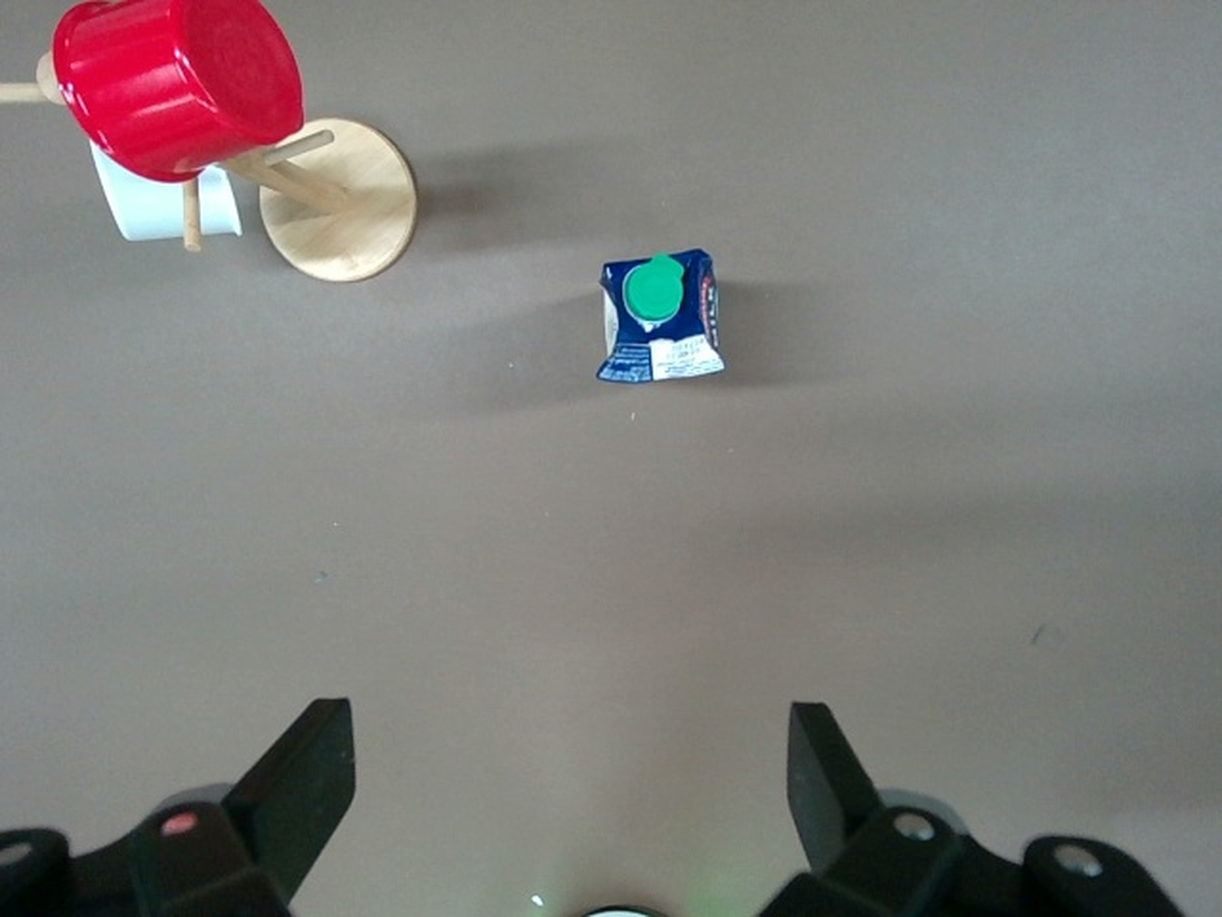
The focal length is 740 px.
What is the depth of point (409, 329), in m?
0.604
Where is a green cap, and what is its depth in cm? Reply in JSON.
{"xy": [655, 281], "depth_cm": 40.1}
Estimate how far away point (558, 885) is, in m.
0.680
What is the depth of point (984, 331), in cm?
58.5
